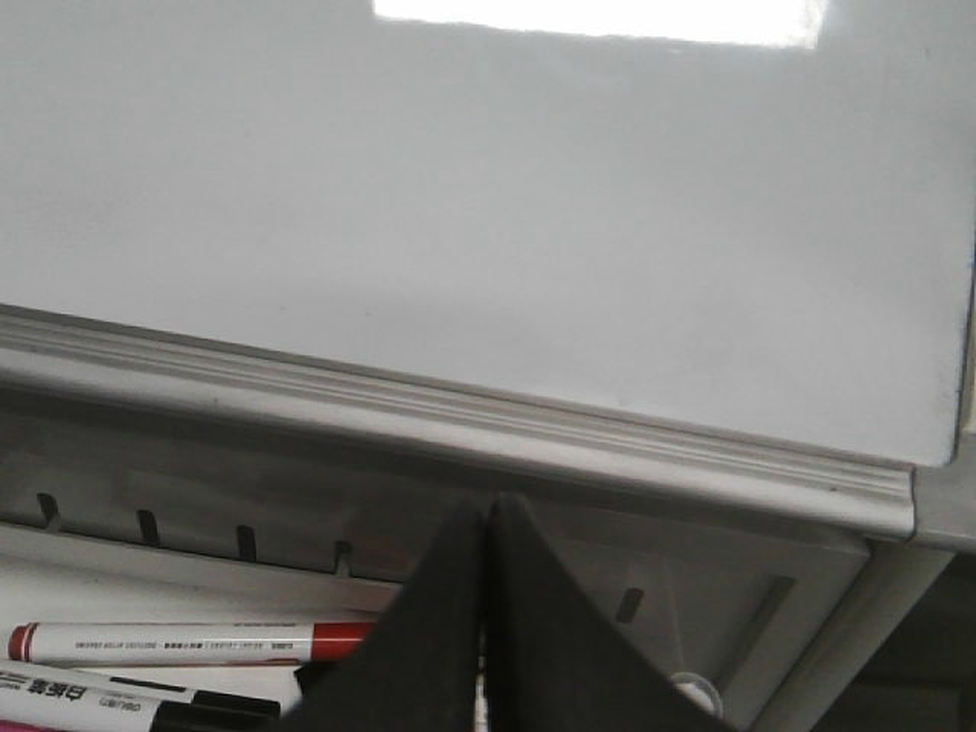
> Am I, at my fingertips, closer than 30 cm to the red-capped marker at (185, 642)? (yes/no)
yes
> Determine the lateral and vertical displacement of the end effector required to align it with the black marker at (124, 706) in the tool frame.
left by 13 cm, then down by 14 cm
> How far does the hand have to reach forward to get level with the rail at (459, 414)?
8 cm
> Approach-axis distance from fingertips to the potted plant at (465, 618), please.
not in view
